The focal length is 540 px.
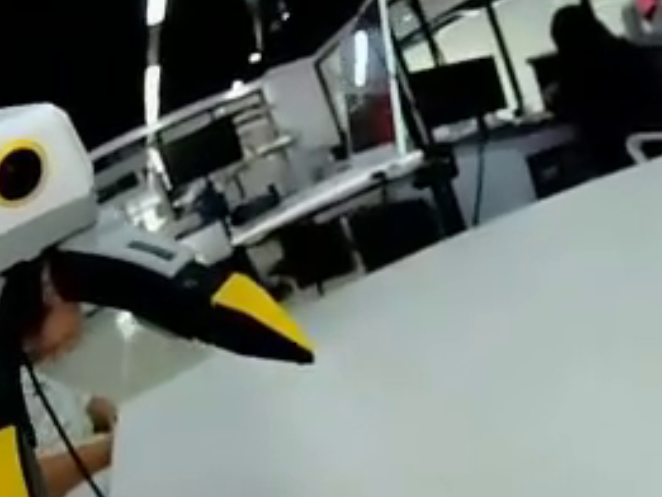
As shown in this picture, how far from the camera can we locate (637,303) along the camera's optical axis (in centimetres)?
33.2

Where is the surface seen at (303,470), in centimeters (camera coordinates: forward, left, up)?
(28.6, 1.8, -12.4)

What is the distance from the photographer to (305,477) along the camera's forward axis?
0.914 feet

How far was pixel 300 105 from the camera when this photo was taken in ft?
16.414

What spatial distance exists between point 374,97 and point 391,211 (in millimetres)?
1675

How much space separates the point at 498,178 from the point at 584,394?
185.9 centimetres

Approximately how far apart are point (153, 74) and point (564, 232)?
4422 mm

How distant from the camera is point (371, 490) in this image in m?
0.246

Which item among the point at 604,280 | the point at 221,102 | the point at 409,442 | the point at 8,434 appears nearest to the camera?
the point at 8,434

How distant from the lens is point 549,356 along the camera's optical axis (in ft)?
1.012

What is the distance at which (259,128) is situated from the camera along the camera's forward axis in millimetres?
4753

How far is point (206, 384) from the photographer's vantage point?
493mm

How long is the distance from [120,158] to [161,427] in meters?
4.619

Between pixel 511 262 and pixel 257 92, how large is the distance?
477.8 centimetres

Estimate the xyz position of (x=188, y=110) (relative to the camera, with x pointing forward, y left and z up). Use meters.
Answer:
(4.883, 1.356, 1.347)

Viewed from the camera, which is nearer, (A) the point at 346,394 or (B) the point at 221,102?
(A) the point at 346,394

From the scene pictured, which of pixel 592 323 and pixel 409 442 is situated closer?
pixel 409 442

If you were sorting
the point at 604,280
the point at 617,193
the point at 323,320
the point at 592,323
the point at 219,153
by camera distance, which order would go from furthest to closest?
the point at 219,153 → the point at 617,193 → the point at 323,320 → the point at 604,280 → the point at 592,323

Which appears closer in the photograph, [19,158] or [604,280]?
[19,158]

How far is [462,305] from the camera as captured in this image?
442mm

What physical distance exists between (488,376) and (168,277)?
0.201 m

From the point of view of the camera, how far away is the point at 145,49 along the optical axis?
3.916 m

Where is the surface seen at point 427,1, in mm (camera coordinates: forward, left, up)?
(4285, -724, 2192)
